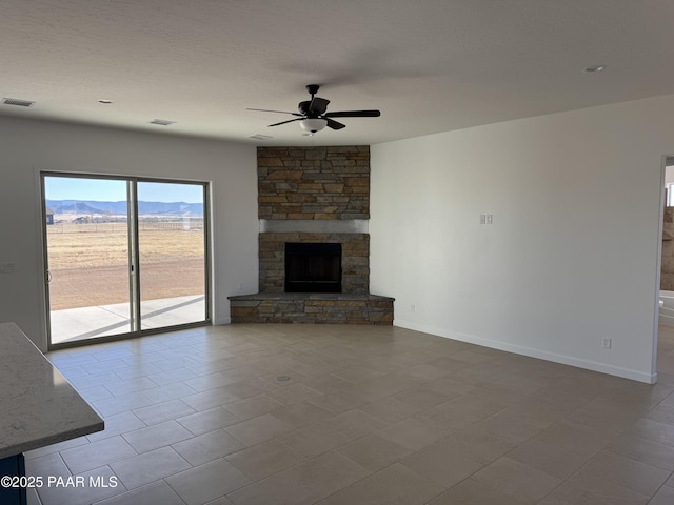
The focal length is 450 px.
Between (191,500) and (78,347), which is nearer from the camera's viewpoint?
(191,500)

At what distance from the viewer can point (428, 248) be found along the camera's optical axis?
6.31m

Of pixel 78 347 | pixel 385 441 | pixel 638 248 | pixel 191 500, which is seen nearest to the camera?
pixel 191 500

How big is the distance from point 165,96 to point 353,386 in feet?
10.7

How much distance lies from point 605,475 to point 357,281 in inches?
186

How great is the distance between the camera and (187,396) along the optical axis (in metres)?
4.00

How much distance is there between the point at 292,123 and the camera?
5.29 metres

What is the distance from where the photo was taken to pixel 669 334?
632 centimetres

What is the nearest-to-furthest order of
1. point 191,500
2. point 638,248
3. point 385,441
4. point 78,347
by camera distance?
point 191,500
point 385,441
point 638,248
point 78,347

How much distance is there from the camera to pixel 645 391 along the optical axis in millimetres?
4125

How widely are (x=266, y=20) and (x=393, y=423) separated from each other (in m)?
2.94

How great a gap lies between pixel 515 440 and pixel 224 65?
3.48 meters

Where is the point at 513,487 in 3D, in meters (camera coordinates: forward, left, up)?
(2.61, -1.03, -1.37)

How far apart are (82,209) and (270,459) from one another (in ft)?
14.3

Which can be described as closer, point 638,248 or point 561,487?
point 561,487

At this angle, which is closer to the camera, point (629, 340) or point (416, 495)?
point (416, 495)

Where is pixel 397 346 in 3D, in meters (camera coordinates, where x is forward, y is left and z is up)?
(5.61, -0.76, -1.18)

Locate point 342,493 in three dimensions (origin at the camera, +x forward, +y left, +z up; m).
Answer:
(2.54, -0.03, -1.37)

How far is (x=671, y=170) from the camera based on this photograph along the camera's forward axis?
28.2 feet

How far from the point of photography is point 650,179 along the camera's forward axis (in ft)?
14.0

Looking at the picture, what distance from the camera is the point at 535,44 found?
9.75 feet

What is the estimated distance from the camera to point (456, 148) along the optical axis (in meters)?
5.88

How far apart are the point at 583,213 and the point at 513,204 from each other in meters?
0.80
